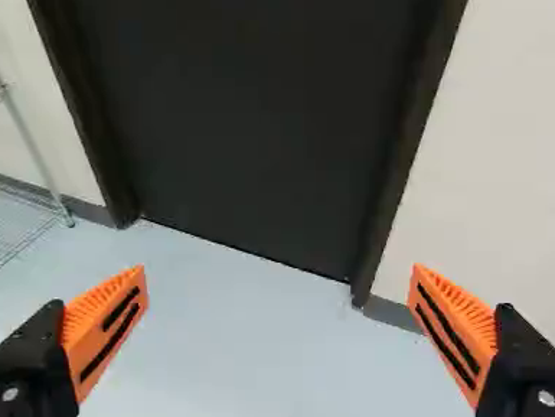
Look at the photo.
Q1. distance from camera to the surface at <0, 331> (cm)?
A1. Estimated at 101.0 centimetres.

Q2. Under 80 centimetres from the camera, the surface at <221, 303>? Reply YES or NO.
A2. NO.

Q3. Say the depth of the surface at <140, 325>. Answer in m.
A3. Estimated at 1.045 metres.

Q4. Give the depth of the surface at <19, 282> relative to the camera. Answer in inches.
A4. Approximately 44.6 inches.

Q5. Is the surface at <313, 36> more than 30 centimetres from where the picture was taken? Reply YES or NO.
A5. YES.

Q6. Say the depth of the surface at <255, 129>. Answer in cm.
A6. Roughly 89.3 centimetres.

